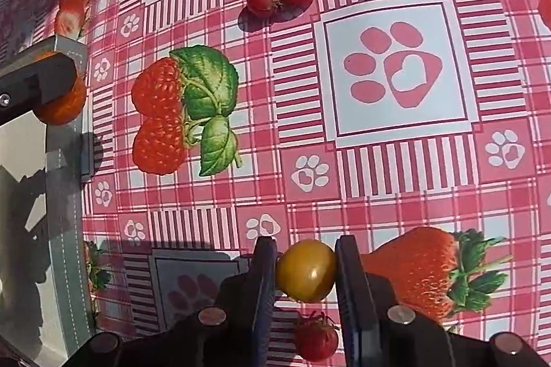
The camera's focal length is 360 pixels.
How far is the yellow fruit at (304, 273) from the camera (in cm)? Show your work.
Real span ≈ 2.1 cm
Edges: (291, 298), (322, 243)
Span in the image = √((322 − 291)² + (298 − 243)²) = 63 px
Depth = focal length × real span / span in the image = 360 × 2.1 / 63 = 12.0 cm
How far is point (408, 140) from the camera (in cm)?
16.5
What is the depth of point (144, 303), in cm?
21.7
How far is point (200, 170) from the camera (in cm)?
20.3
